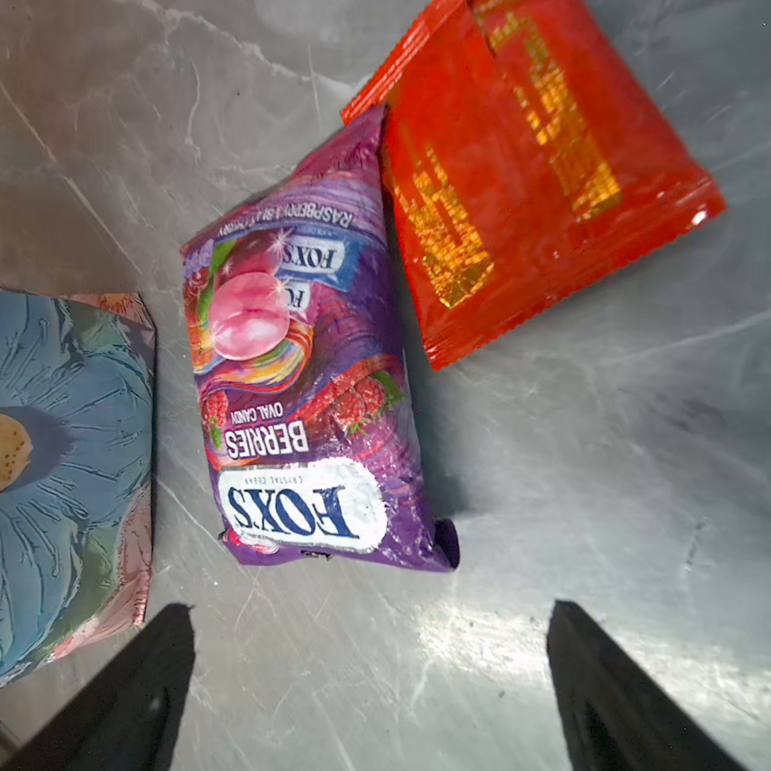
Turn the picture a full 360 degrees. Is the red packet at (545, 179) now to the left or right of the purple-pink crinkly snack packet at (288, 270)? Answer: Right
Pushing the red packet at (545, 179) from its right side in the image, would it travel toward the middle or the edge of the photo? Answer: The middle
